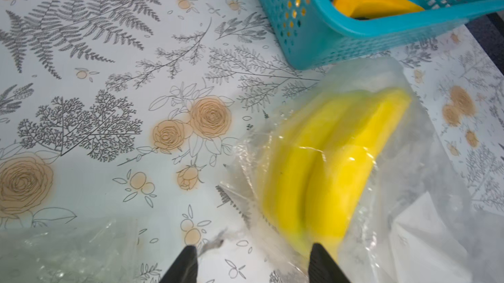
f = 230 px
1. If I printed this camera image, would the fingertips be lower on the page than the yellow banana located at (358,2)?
Yes.
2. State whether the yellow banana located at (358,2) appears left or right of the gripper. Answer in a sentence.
To reach the yellow banana located at (358,2), the hand has to go right.
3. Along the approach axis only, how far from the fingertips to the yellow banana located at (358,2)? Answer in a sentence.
The axial distance from the jaws to the yellow banana located at (358,2) is 24.9 cm.
